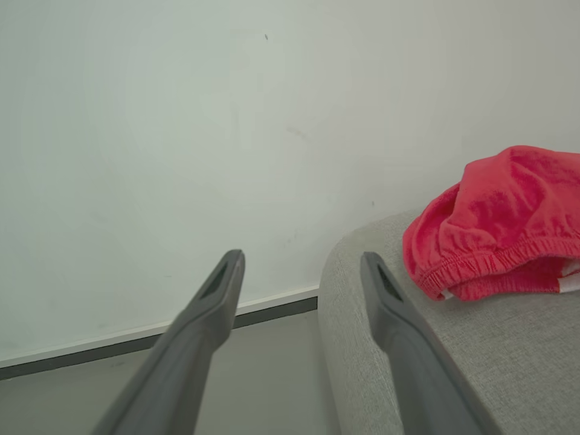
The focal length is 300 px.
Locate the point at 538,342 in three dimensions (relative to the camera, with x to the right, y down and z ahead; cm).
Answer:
(16.2, 8.1, 17.3)

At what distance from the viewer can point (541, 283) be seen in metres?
0.198

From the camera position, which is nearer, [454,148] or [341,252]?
[341,252]

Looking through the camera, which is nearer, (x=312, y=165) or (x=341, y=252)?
(x=341, y=252)

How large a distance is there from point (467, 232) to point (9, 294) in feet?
2.940

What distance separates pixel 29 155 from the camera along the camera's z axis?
546 millimetres

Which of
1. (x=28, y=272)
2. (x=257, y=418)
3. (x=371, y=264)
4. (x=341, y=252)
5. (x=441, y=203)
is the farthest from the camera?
(x=28, y=272)

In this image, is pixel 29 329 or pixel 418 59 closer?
pixel 418 59

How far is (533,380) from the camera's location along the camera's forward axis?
156 mm

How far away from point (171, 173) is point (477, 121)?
608mm

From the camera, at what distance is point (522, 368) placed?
0.164 meters

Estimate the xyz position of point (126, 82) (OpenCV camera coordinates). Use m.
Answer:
(-0.272, -0.224, 0.515)

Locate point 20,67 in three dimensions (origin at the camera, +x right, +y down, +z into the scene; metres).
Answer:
(-0.438, -0.244, 0.494)

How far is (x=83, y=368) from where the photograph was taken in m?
0.729

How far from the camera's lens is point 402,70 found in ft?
1.749

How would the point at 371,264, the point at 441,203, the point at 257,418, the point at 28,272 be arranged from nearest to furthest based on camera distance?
the point at 371,264 < the point at 441,203 < the point at 257,418 < the point at 28,272

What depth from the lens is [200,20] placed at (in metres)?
0.488

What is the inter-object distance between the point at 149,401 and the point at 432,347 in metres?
0.062

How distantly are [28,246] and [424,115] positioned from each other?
2.752 feet

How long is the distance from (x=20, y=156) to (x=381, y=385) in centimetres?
69.2

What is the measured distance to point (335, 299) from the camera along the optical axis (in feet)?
1.077

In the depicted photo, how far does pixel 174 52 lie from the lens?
0.503 meters

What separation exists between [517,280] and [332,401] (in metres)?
0.440
